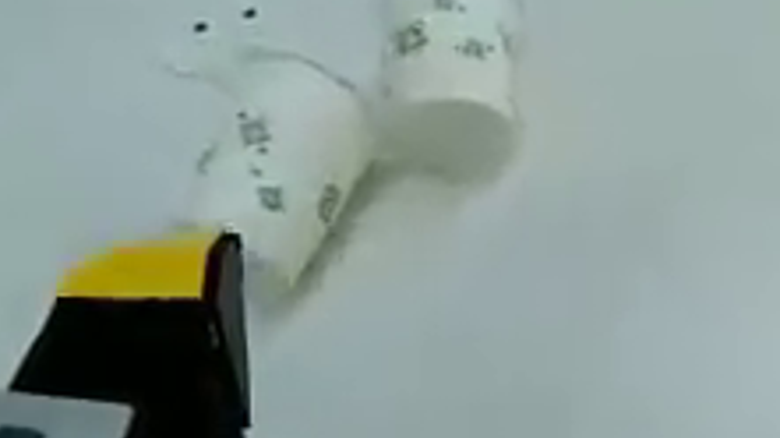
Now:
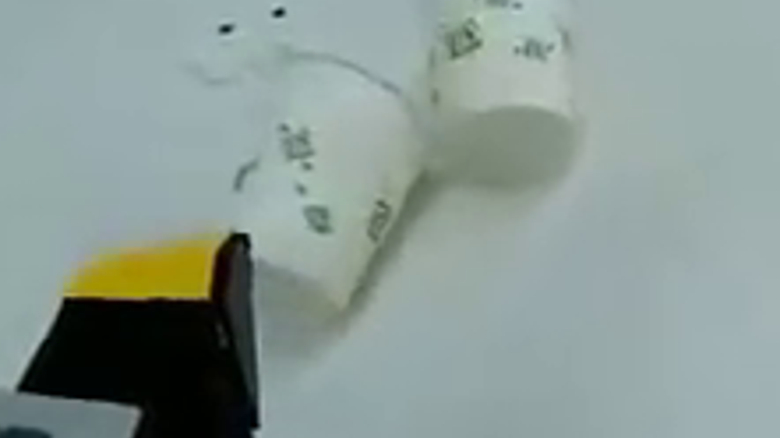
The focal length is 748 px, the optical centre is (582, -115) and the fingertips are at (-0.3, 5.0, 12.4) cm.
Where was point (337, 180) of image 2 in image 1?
[291, 166]
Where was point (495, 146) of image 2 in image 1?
[441, 141]
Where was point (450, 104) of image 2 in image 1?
[397, 99]
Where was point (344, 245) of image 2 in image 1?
[295, 225]
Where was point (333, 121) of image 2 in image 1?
[291, 114]
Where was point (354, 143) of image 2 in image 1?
[310, 134]
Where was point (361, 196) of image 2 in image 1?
[312, 180]
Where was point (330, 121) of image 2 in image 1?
[287, 113]
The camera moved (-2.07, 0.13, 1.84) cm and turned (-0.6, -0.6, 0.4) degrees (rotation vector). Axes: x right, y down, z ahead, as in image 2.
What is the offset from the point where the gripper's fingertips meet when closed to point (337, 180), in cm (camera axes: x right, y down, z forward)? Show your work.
In image 1: (291, 166)
Lens distortion: too large to triangulate
Depth by eye ≈ 23.5 cm
Right of the camera ≈ -8.5 cm
Down from the camera ≈ 10.2 cm
From the fingertips = (right, down, depth) - fingertips = (-8.5, 10.2, 23.5) - (-0.3, 5.0, 12.4) = (-8.2, 5.2, 11.1) cm
Between the fingers? no
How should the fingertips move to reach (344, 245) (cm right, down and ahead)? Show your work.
In image 1: (295, 225)
Lens distortion: too large to triangulate
Depth by eye ≈ 22.6 cm
Right of the camera ≈ -8.2 cm
Down from the camera ≈ 12.4 cm
From the fingertips = (right, down, depth) - fingertips = (-8.2, 12.4, 22.6) - (-0.3, 5.0, 12.4) = (-7.9, 7.4, 10.2) cm
Between the fingers? no
